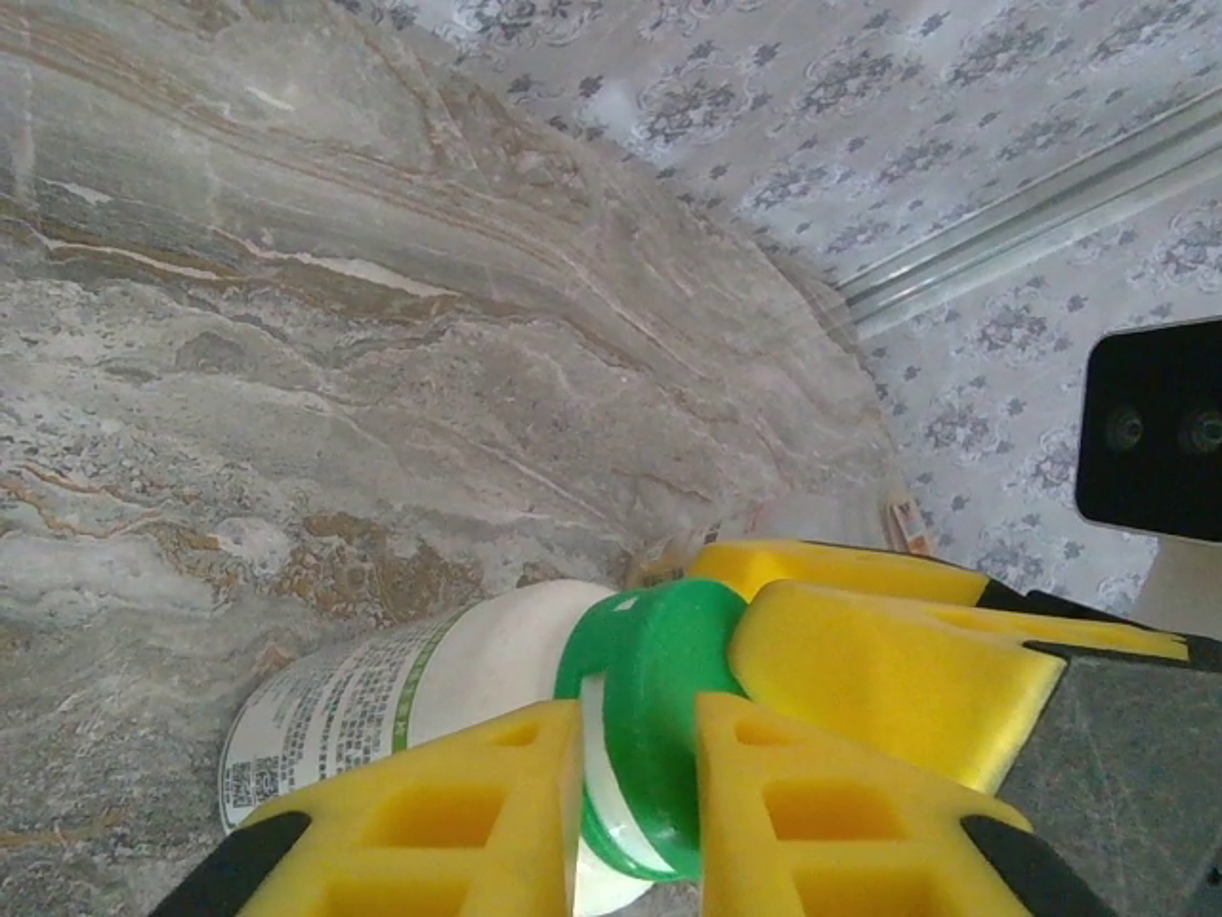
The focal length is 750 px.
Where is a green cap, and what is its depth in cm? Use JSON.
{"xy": [646, 669], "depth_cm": 9.4}
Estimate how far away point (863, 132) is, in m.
0.441
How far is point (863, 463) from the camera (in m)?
0.500
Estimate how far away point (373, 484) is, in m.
0.202
